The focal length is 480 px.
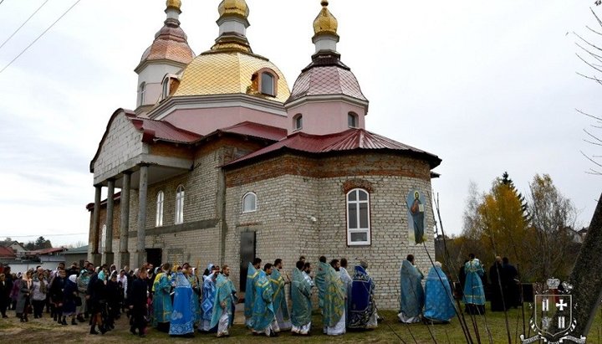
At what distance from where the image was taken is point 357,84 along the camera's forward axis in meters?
18.6

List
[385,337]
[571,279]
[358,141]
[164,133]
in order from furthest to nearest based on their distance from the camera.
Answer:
[164,133] > [358,141] > [385,337] > [571,279]

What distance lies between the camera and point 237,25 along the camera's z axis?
23.9 m

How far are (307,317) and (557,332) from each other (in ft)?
24.2

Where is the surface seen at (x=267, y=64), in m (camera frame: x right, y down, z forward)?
(-1.58, -5.16, 22.70)

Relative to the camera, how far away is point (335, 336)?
31.6 feet

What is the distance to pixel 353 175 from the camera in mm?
14484

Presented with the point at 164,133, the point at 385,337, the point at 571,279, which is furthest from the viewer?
the point at 164,133

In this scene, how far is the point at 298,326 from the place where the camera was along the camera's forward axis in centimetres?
1002

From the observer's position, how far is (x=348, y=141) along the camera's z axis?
15.2 metres

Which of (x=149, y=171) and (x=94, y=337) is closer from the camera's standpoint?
(x=94, y=337)

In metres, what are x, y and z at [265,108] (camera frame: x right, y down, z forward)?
(-1.57, -2.81, 20.97)

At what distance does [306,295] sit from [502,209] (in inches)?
978

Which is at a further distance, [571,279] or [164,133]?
[164,133]

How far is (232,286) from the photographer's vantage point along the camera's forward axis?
10.5 m

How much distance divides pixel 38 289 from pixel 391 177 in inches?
427

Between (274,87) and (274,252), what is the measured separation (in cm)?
950

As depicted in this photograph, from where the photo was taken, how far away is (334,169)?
14773 millimetres

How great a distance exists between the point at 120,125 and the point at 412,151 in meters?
12.2

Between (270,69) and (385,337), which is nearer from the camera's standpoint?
(385,337)

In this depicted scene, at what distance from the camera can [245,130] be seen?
1839cm

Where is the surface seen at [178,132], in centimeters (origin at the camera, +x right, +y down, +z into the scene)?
(-504, -162, 1955)

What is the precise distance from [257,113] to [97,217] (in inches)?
347
